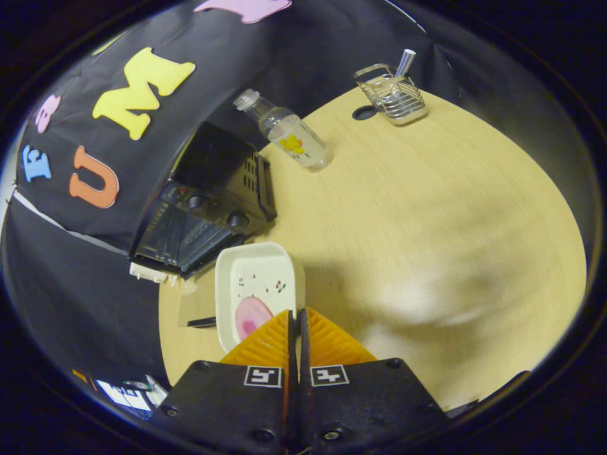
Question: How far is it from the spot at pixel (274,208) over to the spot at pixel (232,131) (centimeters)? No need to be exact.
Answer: 38 cm

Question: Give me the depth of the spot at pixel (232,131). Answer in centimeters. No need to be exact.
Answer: 54 cm

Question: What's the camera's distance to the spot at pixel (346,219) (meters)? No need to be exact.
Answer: 0.27 m

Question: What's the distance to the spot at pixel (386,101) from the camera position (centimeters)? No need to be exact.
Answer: 23 cm

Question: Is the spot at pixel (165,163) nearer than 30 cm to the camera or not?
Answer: no

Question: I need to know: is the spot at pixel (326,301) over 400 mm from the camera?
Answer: no

